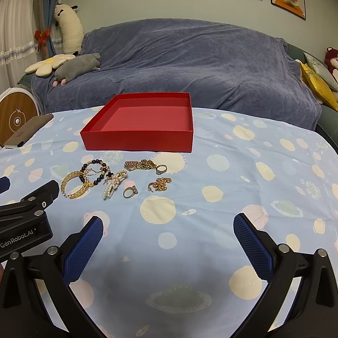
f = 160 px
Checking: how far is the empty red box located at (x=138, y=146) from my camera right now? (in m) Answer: 0.32 m
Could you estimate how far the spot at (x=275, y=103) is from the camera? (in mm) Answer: 762 mm
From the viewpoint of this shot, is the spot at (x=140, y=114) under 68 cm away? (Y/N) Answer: Y
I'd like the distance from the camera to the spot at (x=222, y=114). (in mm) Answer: 459 mm
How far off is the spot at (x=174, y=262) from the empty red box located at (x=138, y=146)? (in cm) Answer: 23 cm
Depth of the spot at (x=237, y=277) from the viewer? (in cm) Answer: 15 cm
